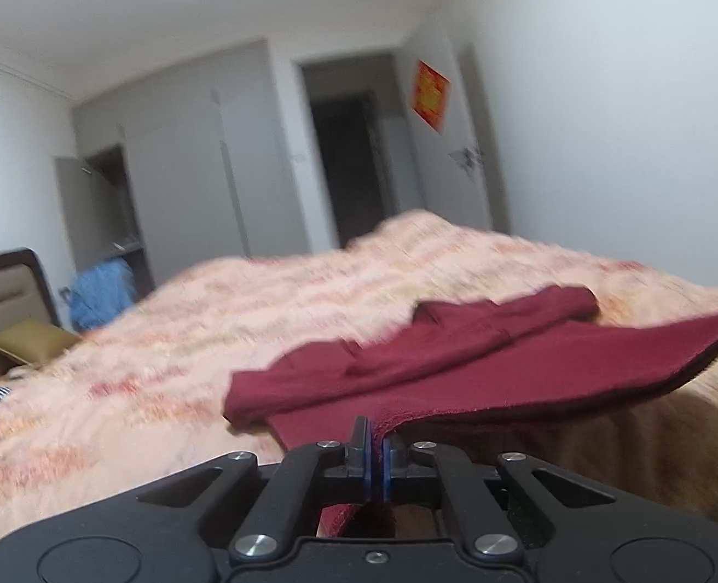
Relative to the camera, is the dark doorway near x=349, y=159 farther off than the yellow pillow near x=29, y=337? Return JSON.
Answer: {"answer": true}
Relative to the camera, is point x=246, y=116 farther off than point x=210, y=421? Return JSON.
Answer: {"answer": true}
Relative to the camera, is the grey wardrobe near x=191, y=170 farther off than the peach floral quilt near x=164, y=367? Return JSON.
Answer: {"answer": true}
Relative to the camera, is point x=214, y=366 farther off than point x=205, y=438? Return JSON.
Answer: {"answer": true}
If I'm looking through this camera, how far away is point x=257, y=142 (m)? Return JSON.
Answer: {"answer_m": 2.99}
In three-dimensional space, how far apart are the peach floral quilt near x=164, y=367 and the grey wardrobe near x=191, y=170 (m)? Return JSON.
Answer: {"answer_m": 2.62}
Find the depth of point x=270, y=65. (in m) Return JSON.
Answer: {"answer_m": 2.89}
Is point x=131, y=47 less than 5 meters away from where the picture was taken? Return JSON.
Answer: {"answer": true}
